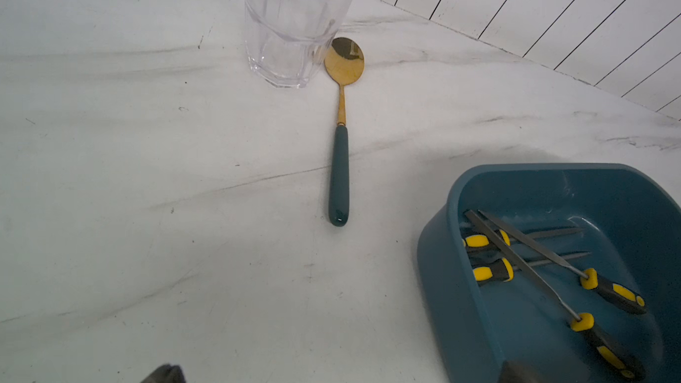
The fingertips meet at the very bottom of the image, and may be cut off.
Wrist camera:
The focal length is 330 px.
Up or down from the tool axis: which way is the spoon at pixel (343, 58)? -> up
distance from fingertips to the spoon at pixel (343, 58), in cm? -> 26.6 centimetres
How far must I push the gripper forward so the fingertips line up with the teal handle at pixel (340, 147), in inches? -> 7.5 inches
